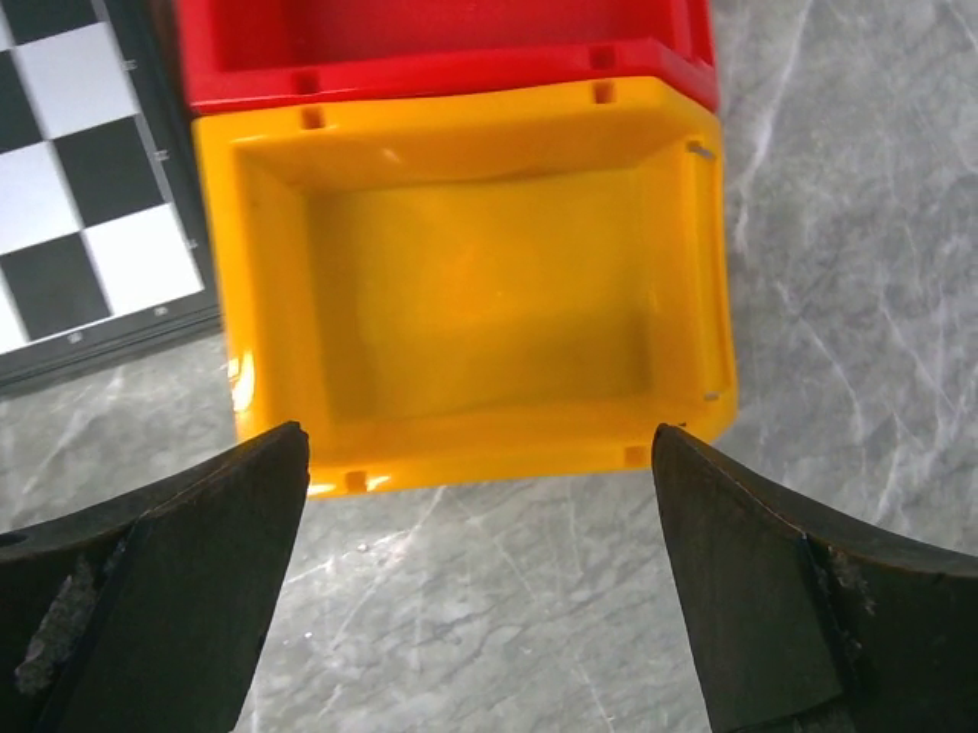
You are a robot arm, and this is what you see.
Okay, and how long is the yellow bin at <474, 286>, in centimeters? 17.4 centimeters
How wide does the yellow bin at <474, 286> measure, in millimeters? 118 millimeters
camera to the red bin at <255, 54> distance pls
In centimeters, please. 20.3 centimeters
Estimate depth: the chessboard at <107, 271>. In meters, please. 0.235 meters
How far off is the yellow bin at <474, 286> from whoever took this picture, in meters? 0.261 meters
